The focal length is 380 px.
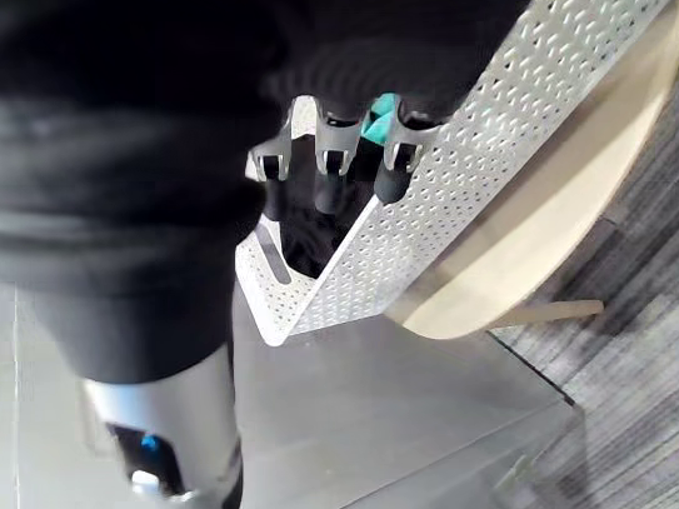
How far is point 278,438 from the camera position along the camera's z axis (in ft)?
1.35

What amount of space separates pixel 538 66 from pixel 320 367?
41.5 cm

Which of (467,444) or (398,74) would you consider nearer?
(398,74)

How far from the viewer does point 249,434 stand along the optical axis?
0.40 m

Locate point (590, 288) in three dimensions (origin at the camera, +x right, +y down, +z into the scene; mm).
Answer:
(411, 56, 659)

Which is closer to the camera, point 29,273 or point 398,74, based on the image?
point 29,273

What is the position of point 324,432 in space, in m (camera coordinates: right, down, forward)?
(-0.017, 0.207, 0.438)

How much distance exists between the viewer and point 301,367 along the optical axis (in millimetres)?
509

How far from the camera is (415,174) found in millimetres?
266

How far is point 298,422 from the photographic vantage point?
438 mm

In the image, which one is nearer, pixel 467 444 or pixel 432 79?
pixel 432 79

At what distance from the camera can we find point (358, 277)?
33.3cm

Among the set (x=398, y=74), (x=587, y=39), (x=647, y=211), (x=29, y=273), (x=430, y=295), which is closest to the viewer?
(x=29, y=273)

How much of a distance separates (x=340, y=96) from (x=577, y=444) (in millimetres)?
820

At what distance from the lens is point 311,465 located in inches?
15.68

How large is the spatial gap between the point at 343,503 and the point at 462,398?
0.26 metres

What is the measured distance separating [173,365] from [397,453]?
456mm

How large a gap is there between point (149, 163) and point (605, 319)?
0.76m

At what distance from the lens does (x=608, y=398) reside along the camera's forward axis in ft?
2.14

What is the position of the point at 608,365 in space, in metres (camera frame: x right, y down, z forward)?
(0.432, 0.180, 0.648)

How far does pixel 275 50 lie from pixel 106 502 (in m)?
0.39

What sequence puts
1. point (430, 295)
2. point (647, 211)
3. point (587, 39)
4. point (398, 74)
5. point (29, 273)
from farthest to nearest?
1. point (647, 211)
2. point (430, 295)
3. point (587, 39)
4. point (398, 74)
5. point (29, 273)

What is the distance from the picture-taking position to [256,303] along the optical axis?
1.344 ft
